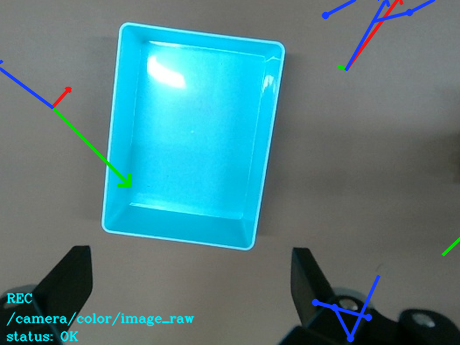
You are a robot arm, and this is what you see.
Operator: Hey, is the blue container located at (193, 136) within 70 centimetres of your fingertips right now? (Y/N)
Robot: Y.
